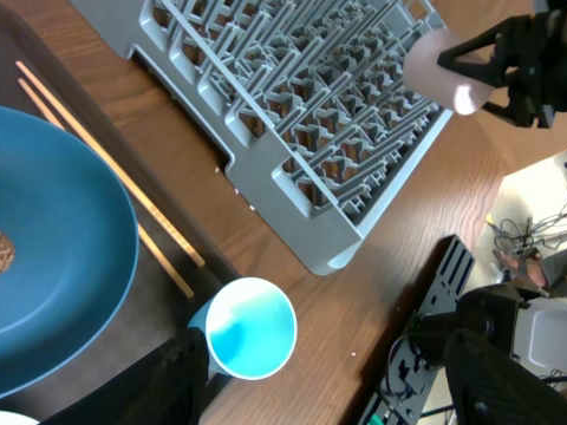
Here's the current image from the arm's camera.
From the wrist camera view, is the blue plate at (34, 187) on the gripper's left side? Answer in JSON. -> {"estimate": true}
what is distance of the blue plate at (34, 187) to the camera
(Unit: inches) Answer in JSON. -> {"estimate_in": 12.1}
